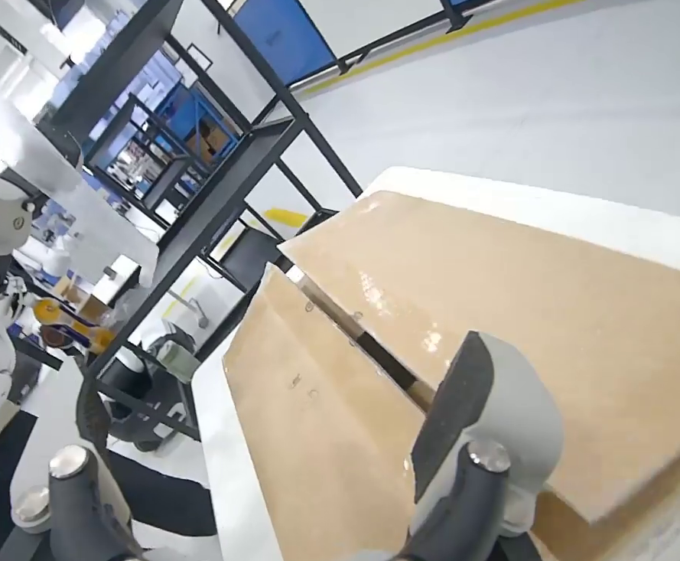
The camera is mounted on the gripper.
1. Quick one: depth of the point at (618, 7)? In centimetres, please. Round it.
174 cm
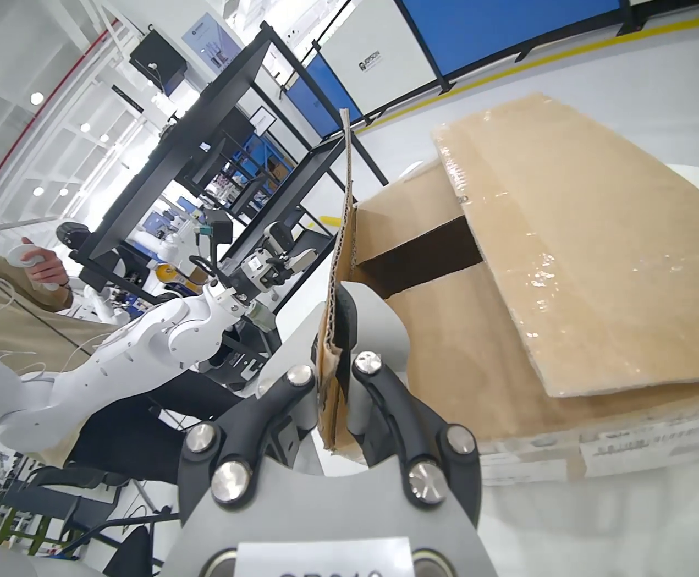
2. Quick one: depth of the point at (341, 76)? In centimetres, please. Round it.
314 cm
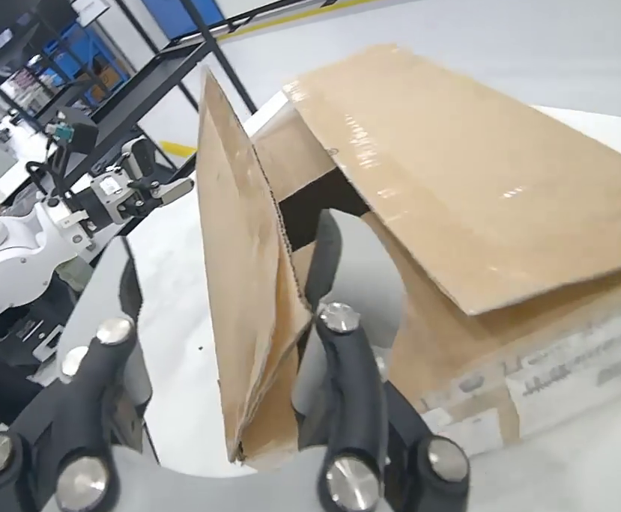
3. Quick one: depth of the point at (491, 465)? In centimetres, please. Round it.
28 cm
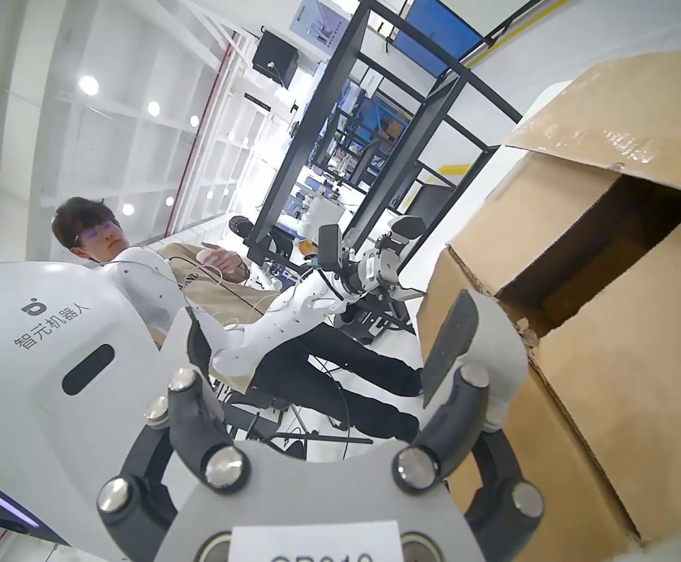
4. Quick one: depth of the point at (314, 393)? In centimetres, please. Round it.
83 cm
